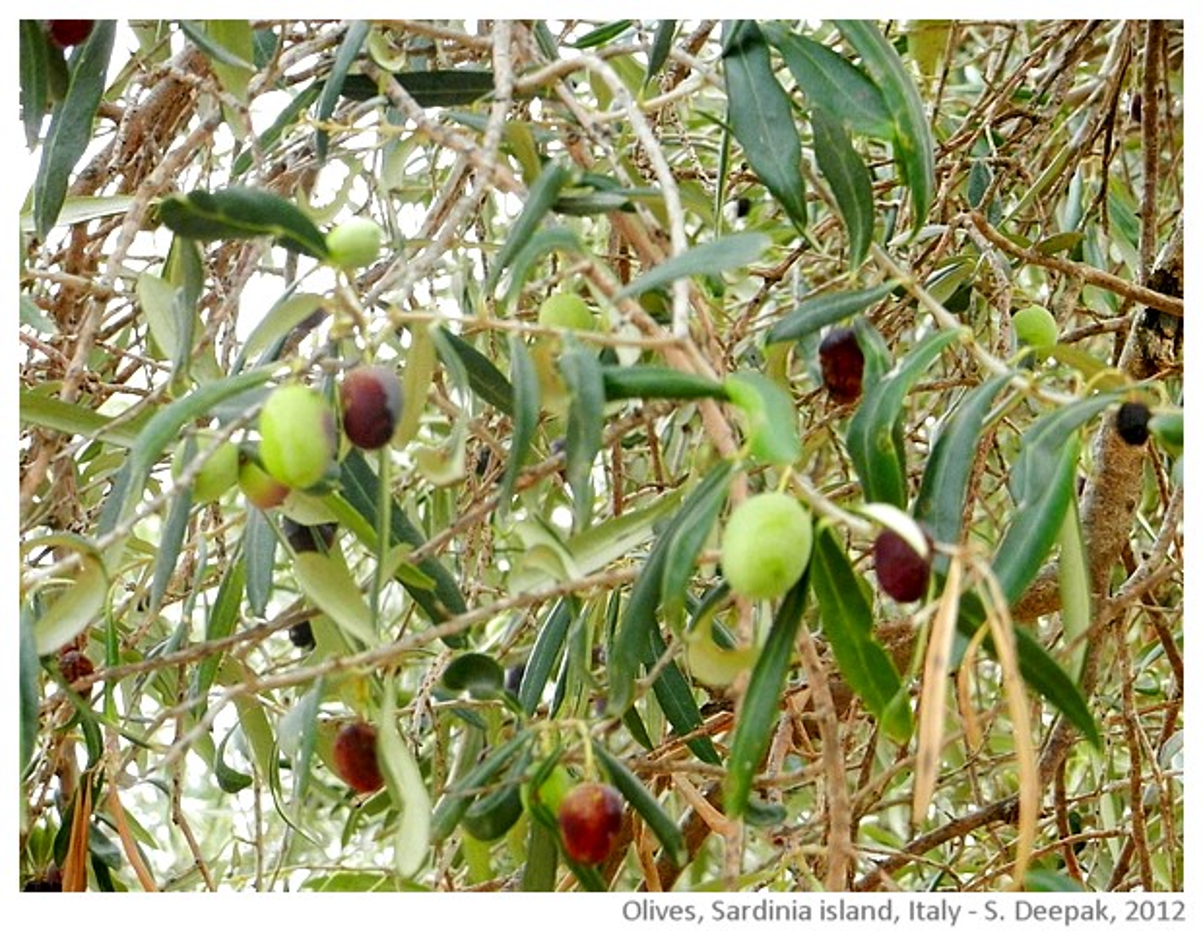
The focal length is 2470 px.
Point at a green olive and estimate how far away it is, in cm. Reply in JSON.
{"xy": [767, 545], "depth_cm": 48.7}
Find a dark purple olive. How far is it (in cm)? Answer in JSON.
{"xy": [371, 406], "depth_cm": 53.2}
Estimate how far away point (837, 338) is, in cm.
61.5
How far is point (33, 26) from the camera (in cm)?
60.4
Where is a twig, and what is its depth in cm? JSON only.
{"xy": [1081, 270], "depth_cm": 70.5}
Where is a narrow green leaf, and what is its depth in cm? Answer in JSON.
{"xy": [649, 598], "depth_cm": 54.7}
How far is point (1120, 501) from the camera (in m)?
0.767
